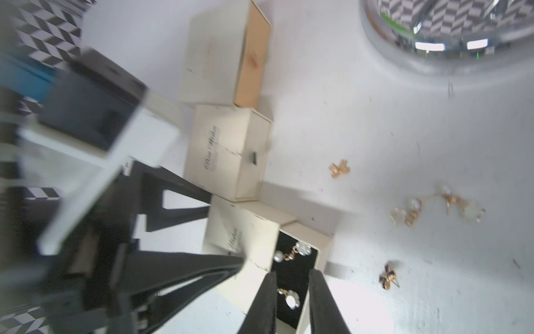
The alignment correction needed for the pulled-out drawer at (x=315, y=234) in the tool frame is 2.9cm right and 2.4cm down.
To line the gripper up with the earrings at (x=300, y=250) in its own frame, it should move 1.6cm right and 3.2cm down.
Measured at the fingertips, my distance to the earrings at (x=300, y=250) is 5.9cm.
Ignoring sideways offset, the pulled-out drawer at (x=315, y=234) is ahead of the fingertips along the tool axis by 5.5cm.
